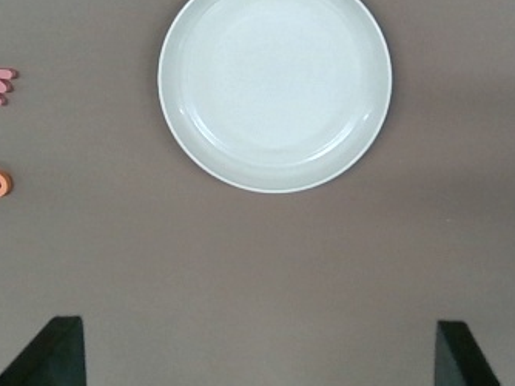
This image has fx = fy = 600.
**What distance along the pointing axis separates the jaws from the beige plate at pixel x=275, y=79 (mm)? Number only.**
374

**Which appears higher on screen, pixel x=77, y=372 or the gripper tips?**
the gripper tips

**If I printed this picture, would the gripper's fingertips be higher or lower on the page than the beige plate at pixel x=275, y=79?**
lower

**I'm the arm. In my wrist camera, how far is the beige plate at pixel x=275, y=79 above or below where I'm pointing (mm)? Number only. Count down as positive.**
-50

